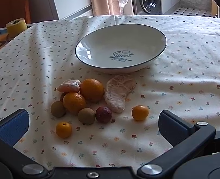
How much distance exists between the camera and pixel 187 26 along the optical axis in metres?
0.536

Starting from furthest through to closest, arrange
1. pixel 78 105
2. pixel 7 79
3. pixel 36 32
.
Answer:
1. pixel 36 32
2. pixel 7 79
3. pixel 78 105

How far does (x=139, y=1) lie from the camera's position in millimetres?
1796

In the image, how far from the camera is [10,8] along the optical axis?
45.16 inches

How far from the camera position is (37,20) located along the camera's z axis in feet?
4.162

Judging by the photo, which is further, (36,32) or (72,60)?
(36,32)

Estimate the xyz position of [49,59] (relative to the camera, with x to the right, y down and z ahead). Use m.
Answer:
(-0.151, -0.073, 0.489)

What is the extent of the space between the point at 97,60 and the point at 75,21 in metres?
0.321

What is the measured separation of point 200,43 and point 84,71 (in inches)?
11.07

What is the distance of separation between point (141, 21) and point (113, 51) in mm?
203

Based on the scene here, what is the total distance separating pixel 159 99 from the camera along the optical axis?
336 mm

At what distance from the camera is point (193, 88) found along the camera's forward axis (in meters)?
0.337

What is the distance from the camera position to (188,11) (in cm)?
247.9

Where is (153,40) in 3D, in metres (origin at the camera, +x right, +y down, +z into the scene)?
(0.102, -0.111, 0.448)

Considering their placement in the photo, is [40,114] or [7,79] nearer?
[40,114]

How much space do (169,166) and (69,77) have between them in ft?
1.252

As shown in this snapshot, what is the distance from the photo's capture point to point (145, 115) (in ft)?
0.989
